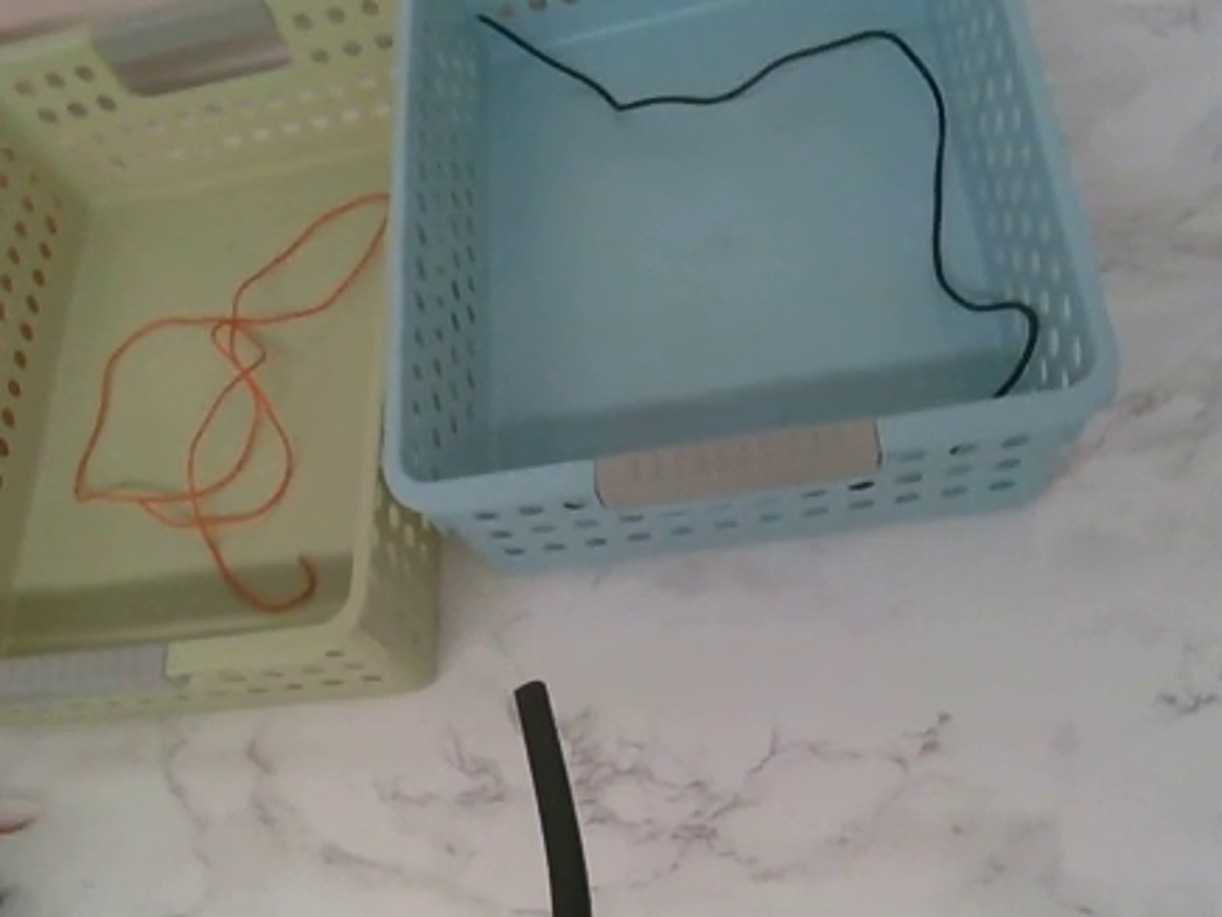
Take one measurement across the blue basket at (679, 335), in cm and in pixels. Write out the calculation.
Actual size ≈ 21.5 cm
Edges: (396, 245), (1088, 245)
Size in pixels = 1088 - 396 = 692 px
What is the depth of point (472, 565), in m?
0.415
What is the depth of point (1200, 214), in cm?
39.4
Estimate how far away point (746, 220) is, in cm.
43.8
